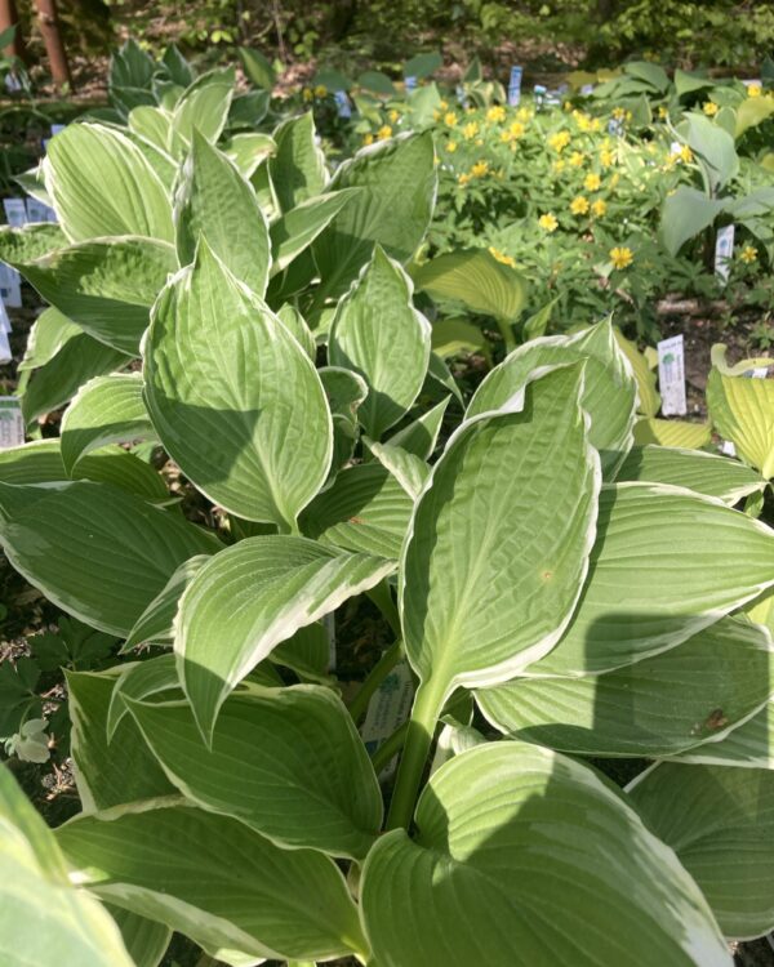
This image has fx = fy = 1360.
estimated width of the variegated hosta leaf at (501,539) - 0.09 m
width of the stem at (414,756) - 0.01 m
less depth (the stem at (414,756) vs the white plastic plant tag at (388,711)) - the stem
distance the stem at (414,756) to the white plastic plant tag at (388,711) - 0.13 m
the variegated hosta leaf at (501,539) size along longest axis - 0.18 m
